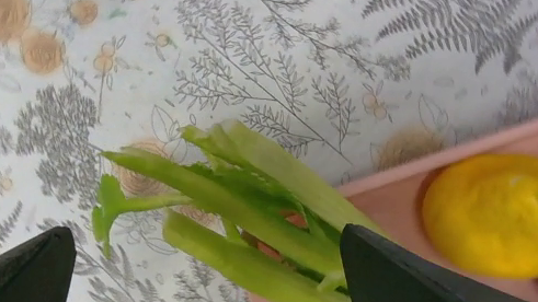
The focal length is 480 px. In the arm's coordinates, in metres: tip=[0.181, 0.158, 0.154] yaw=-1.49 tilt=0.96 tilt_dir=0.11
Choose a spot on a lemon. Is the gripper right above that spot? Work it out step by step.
Lemon: pixel (500, 205)
Where the gripper would land: (212, 230)
Gap right in the picture ≈ 0.134 m
Gap up in the picture ≈ 0.011 m
Picture right, in the arm's axes = (cos(yaw), sin(yaw)) = (cos(-1.49), sin(-1.49)) = (0.081, -0.997)
Picture up, in the arm's axes = (-sin(yaw), cos(yaw)) = (0.997, 0.081)
Move = gap right × picture right + gap up × picture up = 0.134 × (0.081, -0.997) + 0.011 × (0.997, 0.081) = (0.022, -0.133) m
Goal = tip + move = (0.181, 0.158) + (0.022, -0.133) = (0.203, 0.025) m
Length of the move = √(0.022² + (-0.133)²) = 0.135 m
Lined up (within 0.02 m)? 0.135 ≥ 0.02, so no
